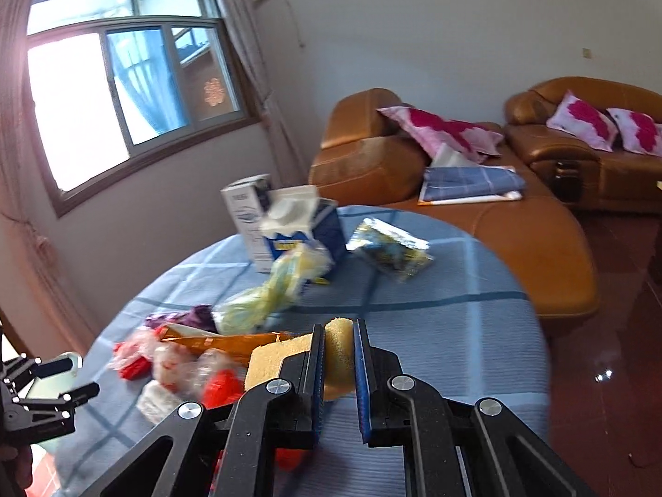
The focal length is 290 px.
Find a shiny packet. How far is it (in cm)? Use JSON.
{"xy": [389, 244], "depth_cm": 33.7}
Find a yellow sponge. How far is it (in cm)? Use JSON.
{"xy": [338, 353], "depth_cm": 10.7}
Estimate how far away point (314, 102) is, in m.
2.356
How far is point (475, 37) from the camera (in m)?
1.595
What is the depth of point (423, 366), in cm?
19.9
